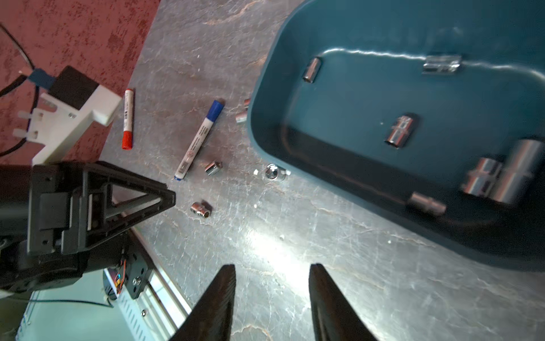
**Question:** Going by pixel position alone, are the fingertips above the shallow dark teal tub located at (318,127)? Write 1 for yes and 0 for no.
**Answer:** 0.

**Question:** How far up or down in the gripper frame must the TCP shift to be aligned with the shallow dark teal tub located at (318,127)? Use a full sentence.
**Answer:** The gripper's vertical error to the shallow dark teal tub, expressed in its own frame, is 2.5 cm up.

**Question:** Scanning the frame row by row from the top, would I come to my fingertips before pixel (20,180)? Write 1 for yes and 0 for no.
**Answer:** 0.

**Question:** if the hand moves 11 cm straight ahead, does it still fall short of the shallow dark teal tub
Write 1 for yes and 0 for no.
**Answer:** 1

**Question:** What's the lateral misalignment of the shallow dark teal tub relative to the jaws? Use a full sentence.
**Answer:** To line the gripper up with the shallow dark teal tub, it needs to move 5.9 cm right.

